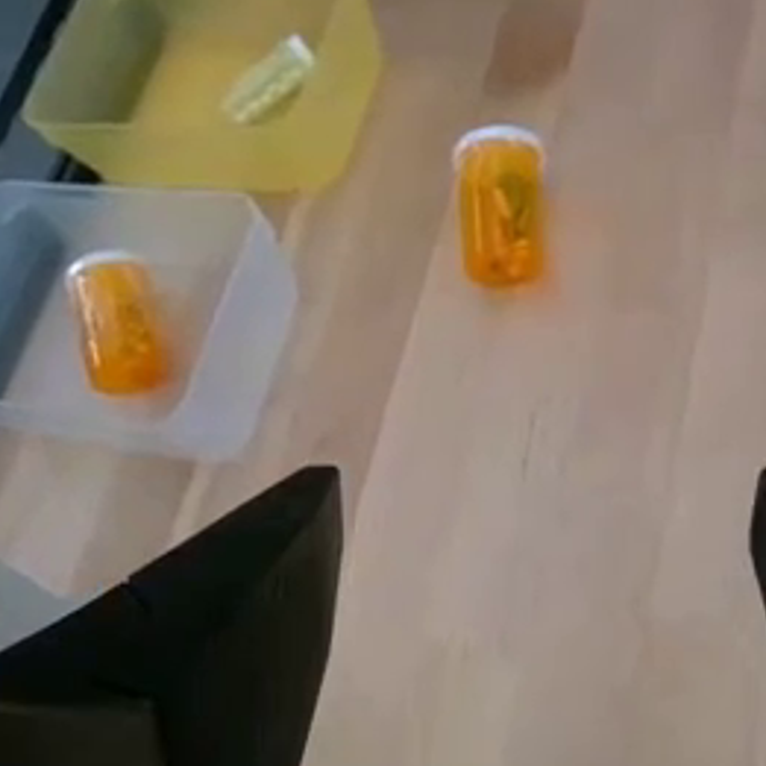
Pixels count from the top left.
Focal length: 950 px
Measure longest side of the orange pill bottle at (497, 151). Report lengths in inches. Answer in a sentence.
At its longest, the orange pill bottle at (497, 151) measures roughly 3.1 inches.
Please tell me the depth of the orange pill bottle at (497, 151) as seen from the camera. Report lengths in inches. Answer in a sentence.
In camera coordinates, the orange pill bottle at (497, 151) has a depth of 18.3 inches.
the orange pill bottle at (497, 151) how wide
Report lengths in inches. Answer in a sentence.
In reality, the orange pill bottle at (497, 151) is 1.7 inches wide.
